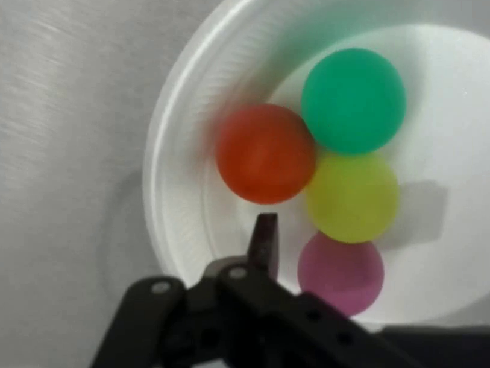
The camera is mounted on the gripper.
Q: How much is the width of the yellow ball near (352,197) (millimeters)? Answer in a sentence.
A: The physical width of the yellow ball near (352,197) comes out to 37 millimeters.
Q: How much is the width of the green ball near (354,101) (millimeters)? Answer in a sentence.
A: The physical width of the green ball near (354,101) comes out to 38 millimeters.
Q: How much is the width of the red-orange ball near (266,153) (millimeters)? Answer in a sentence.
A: The physical width of the red-orange ball near (266,153) comes out to 36 millimeters.
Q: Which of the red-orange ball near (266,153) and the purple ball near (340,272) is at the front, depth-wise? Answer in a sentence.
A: For the red-orange ball near (266,153) versus the purple ball near (340,272), closer to the camera is the red-orange ball.
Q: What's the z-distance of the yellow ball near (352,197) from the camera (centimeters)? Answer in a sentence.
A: From the lens, the yellow ball near (352,197) is about 17.1 centimeters away.
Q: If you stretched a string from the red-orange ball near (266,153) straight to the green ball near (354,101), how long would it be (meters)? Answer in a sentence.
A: The distance separating the red-orange ball near (266,153) and the green ball near (354,101) is roughly 0.036 meters.
